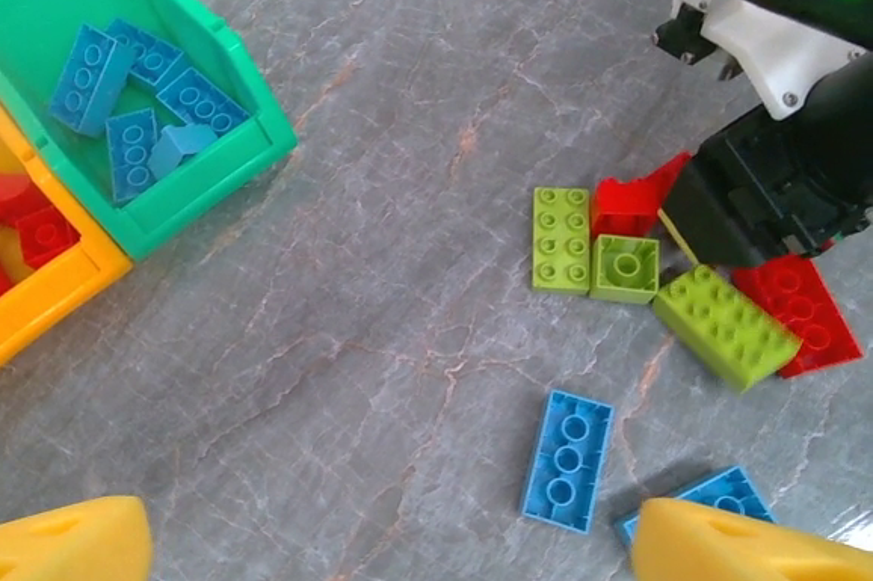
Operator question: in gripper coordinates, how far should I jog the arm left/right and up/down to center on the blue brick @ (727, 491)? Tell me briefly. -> Go 163 millimetres to the right and 132 millimetres down.
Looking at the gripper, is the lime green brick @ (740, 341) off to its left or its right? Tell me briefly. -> Right, I think.
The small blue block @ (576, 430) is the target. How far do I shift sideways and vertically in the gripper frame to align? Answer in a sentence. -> Move the gripper 94 millimetres to the right and 116 millimetres down.
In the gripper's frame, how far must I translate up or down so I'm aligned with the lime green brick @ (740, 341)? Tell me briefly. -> It's 78 millimetres down.
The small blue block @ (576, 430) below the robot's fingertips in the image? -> No.
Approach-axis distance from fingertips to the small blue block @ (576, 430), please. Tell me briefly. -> 174 millimetres or so.
